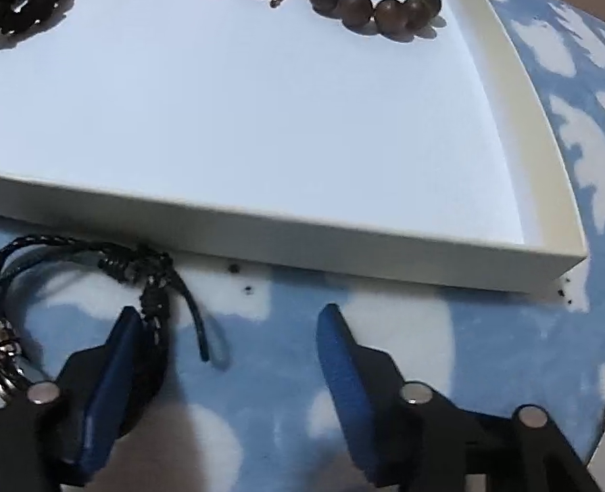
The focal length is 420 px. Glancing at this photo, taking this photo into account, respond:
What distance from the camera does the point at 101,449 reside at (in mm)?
68

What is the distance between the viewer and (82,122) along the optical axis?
15.1 cm

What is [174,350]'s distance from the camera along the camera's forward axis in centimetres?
12.1

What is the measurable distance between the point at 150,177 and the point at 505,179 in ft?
0.50

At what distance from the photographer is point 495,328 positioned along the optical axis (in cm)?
14.4

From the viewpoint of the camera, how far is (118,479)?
10.0 centimetres

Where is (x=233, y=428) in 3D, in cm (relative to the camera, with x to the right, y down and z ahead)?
(-1.9, 5.5, 11.5)

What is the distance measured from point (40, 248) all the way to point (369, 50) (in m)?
0.18

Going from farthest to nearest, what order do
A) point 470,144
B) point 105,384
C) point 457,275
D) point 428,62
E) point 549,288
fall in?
point 428,62 → point 470,144 → point 549,288 → point 457,275 → point 105,384

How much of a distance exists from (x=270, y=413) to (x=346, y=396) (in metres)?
0.04

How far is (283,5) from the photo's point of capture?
205 millimetres

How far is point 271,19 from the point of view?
0.20m

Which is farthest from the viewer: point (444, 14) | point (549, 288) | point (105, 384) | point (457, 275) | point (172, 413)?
point (444, 14)

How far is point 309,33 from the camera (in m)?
0.20

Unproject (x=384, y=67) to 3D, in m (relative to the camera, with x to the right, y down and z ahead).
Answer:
(0.044, -0.087, 0.193)

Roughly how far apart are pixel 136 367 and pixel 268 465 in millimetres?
49

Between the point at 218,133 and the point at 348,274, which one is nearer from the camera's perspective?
the point at 348,274

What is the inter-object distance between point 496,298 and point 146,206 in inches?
5.10

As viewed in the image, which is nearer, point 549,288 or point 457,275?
point 457,275

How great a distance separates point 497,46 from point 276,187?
0.466ft

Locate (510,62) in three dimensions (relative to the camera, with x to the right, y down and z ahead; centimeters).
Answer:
(10.6, -8.5, 17.3)

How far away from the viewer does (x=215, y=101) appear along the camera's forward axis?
0.544 ft
